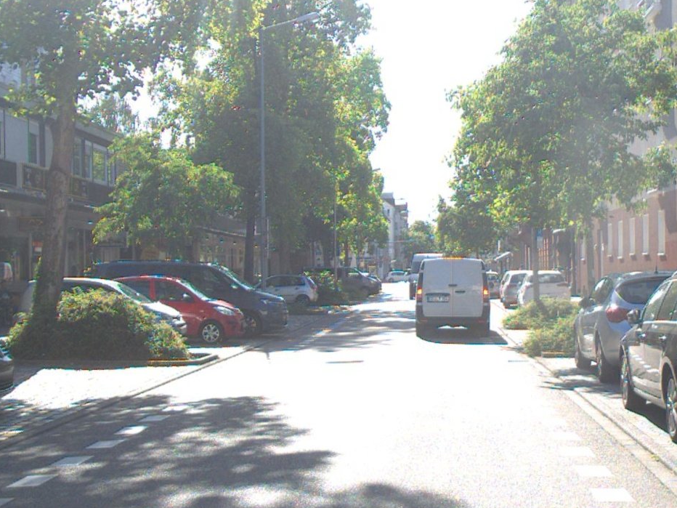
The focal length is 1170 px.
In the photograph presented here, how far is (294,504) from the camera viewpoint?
7.89 meters

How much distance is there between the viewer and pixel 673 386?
10379 millimetres

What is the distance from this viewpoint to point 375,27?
189ft

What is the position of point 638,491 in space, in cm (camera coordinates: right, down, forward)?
(210, 159, 808)

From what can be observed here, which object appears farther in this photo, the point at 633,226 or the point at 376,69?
the point at 376,69

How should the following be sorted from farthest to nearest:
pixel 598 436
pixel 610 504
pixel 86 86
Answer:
pixel 86 86 → pixel 598 436 → pixel 610 504

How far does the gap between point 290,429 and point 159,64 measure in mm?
12038

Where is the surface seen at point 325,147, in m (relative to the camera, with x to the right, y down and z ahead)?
(-0.60, -4.69, 54.33)

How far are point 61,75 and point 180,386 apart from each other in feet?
20.6

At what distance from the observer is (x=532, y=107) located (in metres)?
21.3

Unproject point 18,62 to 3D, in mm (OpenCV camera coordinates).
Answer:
(-5544, -3185, 20896)

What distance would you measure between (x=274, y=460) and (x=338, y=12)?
161ft

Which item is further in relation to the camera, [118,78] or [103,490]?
[118,78]

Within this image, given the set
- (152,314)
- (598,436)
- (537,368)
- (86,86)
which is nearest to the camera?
(598,436)

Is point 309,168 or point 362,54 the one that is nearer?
point 309,168

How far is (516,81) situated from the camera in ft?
72.3

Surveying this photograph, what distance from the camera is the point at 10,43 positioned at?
20158mm

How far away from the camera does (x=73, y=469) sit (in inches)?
398

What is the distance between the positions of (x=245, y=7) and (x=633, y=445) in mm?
15287

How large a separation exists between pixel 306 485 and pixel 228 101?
37.7m

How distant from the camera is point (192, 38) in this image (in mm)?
22443

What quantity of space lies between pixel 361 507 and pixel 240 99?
38227mm

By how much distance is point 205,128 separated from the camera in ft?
153
